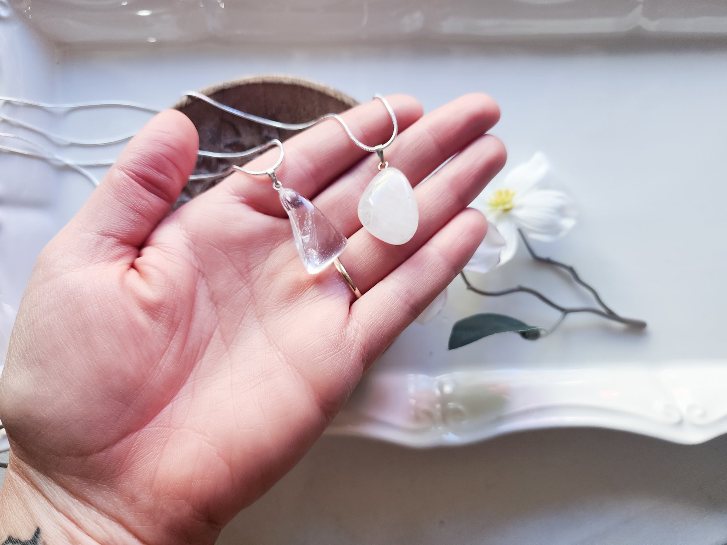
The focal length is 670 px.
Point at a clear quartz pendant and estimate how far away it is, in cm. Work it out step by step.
Pixel: (312, 231)
Opposite edges: (286, 187), (330, 263)
Size in pixels = sqrt((330 - 286)^2 + (263 - 187)^2) = 88 px
Actual size ≈ 2.5 cm
Distance from the camera = focal length * actual size / size in pixels = 670 * 2.5 / 88 = 19.0 cm
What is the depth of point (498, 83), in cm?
24.5
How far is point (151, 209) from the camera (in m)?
0.18
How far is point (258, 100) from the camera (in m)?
0.22
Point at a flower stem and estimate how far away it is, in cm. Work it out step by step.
Pixel: (552, 303)
Opposite edges: (459, 273), (645, 322)
Size in pixels = sqrt((645 - 459)^2 + (322 - 273)^2) = 192 px
Actual size ≈ 6.5 cm
Distance from the camera = focal length * actual size / size in pixels = 670 * 6.5 / 192 = 22.7 cm
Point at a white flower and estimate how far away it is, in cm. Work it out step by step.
Pixel: (521, 212)
Opposite edges: (464, 269), (549, 165)
Size in pixels = sqrt((549 - 464)^2 + (269 - 165)^2) = 134 px
Actual size ≈ 4.4 cm
Distance from the camera = focal length * actual size / size in pixels = 670 * 4.4 / 134 = 22.0 cm
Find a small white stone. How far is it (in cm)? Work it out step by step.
Pixel: (389, 208)
Opposite edges: (384, 168), (394, 243)
Size in pixels = sqrt((394 - 384)^2 + (243 - 168)^2) = 76 px
Actual size ≈ 2.2 cm
Distance from the camera = focal length * actual size / size in pixels = 670 * 2.2 / 76 = 19.4 cm
